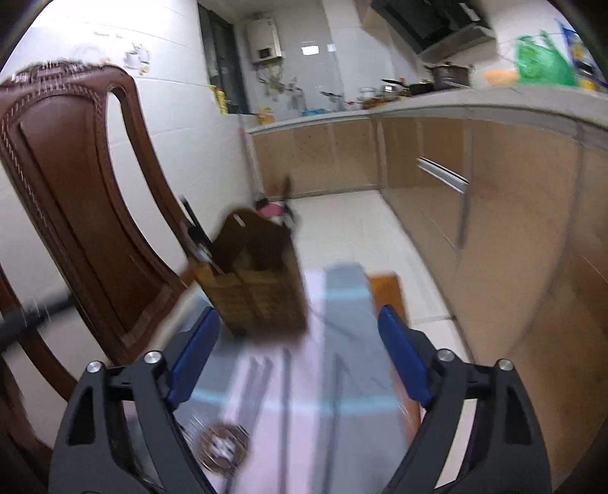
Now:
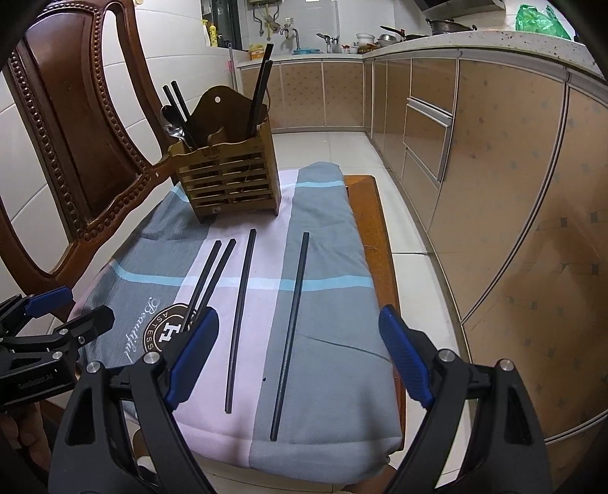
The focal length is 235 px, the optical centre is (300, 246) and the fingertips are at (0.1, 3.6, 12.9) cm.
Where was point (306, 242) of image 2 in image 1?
[339, 365]
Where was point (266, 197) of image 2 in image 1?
[296, 318]
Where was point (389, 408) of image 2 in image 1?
out of view
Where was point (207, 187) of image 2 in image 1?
[238, 308]
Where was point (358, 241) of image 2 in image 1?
[387, 362]
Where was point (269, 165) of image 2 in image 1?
[297, 291]
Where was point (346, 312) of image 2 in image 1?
[378, 434]
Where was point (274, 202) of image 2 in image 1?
[304, 321]
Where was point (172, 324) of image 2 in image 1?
[223, 439]
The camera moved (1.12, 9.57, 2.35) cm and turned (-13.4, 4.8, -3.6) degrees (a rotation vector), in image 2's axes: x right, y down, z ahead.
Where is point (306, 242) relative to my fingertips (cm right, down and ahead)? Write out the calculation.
Same point in image 1: (339, 365)
Lens distortion: too large to triangulate
Depth ~ 29.2 cm
Right of the camera = (x - centre x) * depth / focal length = (306 - 300) * 29.2 / 235 = 0.7 cm
Down from the camera = (y - centre y) * depth / focal length = (242 - 246) * 29.2 / 235 = -0.5 cm
From the fingertips = (right, down, depth) - fingertips = (0.7, -0.5, 29.2) - (0.1, 3.6, 12.9) = (0.6, -4.1, 16.3) cm
Between the fingers? no
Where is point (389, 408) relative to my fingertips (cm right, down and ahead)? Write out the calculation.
Same point in image 1: out of view, so can't triangulate
Depth ~ 13.7 cm
Right of the camera ~ 6.7 cm
Down from the camera ~ 12.3 cm
From the fingertips = (right, down, depth) - fingertips = (6.7, 12.3, 13.7) - (0.1, 3.6, 12.9) = (6.6, 8.7, 0.8) cm
Between the fingers? no
